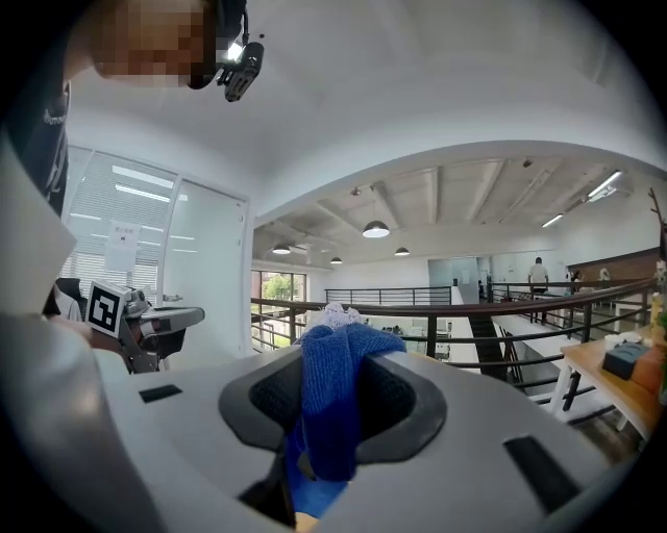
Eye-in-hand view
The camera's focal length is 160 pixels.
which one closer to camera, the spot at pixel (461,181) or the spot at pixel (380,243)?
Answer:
spot at pixel (461,181)
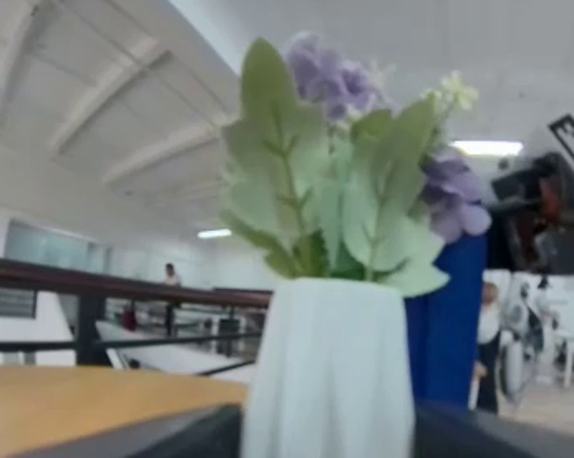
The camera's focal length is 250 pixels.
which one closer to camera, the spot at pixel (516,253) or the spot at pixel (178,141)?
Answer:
spot at pixel (516,253)
